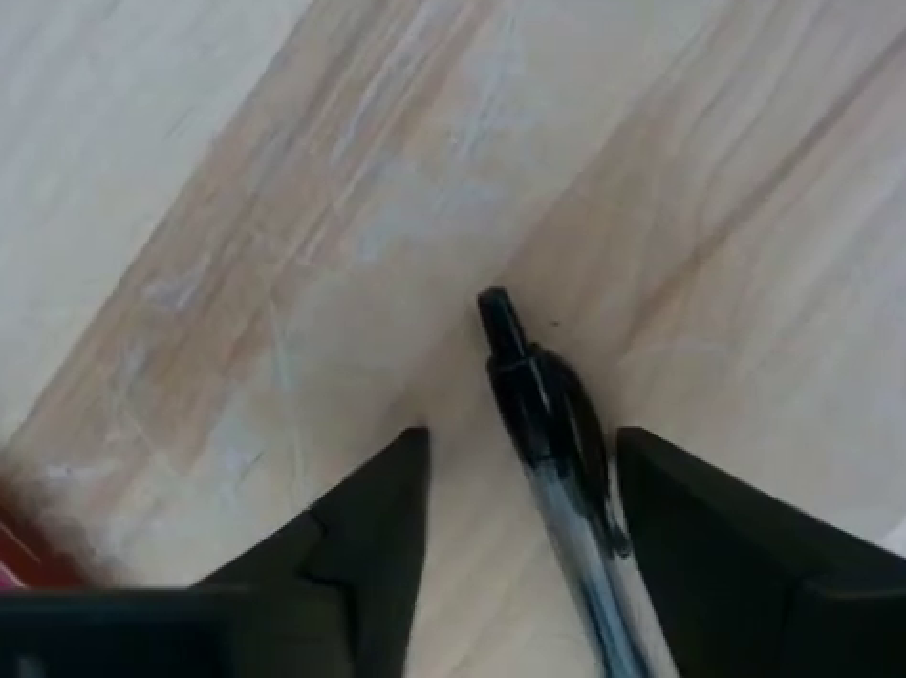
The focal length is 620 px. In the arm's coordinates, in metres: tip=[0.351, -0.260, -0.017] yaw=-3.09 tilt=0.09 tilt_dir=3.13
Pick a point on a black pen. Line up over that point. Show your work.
Black pen: pixel (551, 440)
Where the gripper would land: (517, 449)
Gap right in the image ≈ 0.002 m
Gap up in the image ≈ 0.009 m
Image right, in the arm's axes = (cos(yaw), sin(yaw)) = (cos(-3.09), sin(-3.09)) = (-0.999, -0.052)
Image up, in the arm's axes = (-sin(yaw), cos(yaw)) = (0.052, -0.999)
Move = gap right · image right + gap up · image up = 0.002 · (-0.999, -0.052) + 0.009 · (0.052, -0.999) = (-0.002, -0.009) m
Goal = tip + move = (0.351, -0.260) + (-0.002, -0.009) = (0.349, -0.269) m
Distance to move = √((-0.002)² + (-0.009)²) = 0.009 m
Lined up already (within 0.02 m)? 0.009 < 0.02, so yes
